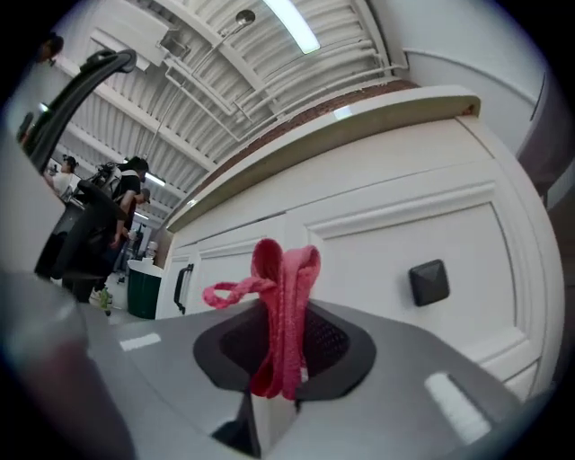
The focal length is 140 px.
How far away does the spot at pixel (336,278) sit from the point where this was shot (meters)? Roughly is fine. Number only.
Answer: 0.12
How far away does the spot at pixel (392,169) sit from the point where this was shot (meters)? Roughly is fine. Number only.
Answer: 0.13
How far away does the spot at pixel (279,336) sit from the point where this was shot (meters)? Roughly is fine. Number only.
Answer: 0.08
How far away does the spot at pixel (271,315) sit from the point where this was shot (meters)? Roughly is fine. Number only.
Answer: 0.08
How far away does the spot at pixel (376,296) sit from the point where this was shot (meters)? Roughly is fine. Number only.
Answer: 0.10
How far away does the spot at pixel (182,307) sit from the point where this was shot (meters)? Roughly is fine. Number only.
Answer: 0.25
